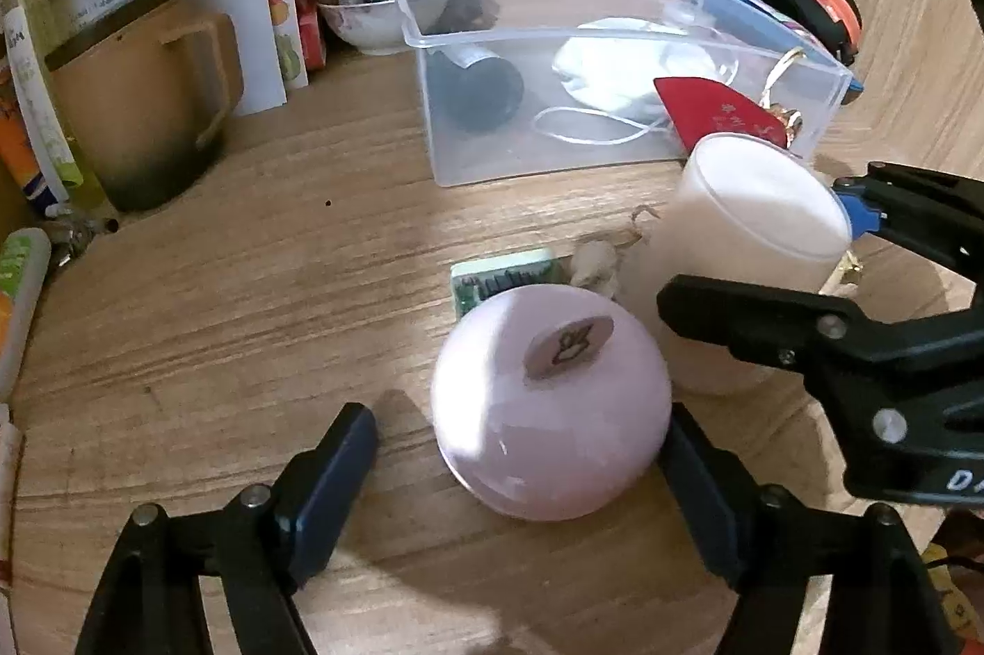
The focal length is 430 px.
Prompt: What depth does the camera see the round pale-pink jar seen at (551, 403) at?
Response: 8.6 cm

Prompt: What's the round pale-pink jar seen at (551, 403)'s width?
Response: 5.7 cm

